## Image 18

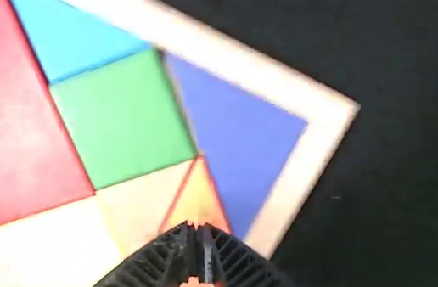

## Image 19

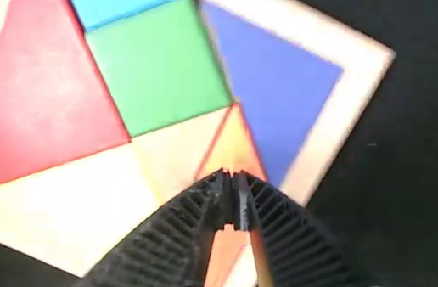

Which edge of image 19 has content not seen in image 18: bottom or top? bottom
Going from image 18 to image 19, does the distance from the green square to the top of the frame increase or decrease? decrease
